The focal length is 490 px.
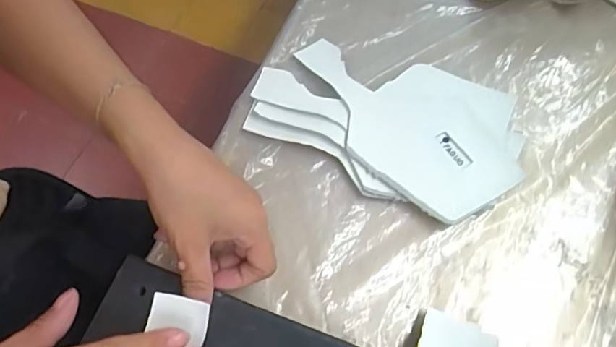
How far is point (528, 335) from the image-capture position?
0.340 metres

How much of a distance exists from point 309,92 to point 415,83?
91mm

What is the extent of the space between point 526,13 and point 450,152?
0.192 m

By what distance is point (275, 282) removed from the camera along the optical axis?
14.11 inches

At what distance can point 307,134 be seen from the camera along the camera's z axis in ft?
1.325

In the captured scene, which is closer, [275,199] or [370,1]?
[275,199]

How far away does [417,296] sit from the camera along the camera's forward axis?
0.356 m

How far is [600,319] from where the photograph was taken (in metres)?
0.349

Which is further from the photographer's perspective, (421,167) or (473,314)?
(421,167)

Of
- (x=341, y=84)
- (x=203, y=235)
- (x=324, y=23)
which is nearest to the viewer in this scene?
(x=203, y=235)

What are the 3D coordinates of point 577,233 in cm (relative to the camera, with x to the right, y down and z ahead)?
(20.7, 4.6, 37.8)

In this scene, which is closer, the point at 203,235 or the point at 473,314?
the point at 203,235

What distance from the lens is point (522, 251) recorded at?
37.4 cm

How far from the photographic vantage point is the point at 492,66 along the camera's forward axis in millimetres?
454

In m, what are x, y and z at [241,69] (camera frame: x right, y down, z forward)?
(-0.184, -0.288, 1.364)

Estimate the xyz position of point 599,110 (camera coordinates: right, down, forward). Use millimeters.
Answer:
(255, -55, 430)

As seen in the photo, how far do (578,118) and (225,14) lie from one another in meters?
1.187

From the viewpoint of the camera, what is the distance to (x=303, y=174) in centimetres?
39.5

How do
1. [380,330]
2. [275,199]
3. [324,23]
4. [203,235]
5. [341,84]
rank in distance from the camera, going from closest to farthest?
1. [203,235]
2. [380,330]
3. [275,199]
4. [341,84]
5. [324,23]

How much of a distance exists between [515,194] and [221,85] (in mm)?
1115

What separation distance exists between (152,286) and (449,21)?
0.355 meters

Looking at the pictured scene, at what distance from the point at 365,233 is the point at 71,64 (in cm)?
23.6

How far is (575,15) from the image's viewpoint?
1.583 ft
